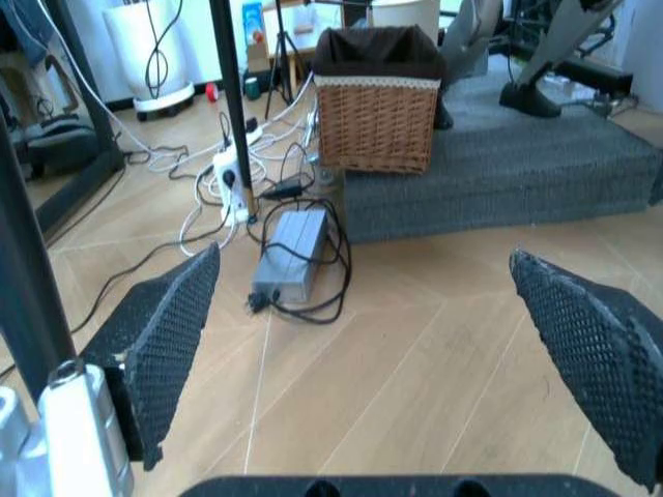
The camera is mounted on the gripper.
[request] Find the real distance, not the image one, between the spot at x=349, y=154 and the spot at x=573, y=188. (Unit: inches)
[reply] I'd say 22.6 in.
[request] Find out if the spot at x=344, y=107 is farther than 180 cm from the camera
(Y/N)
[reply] N.
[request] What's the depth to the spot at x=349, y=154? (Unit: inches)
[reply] Its depth is about 35.1 in.
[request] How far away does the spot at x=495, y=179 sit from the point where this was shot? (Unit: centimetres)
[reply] 84.8 cm or so.
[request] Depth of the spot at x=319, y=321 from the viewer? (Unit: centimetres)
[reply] 75.0 cm, roughly.
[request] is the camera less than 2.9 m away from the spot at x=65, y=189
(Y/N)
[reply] Y.
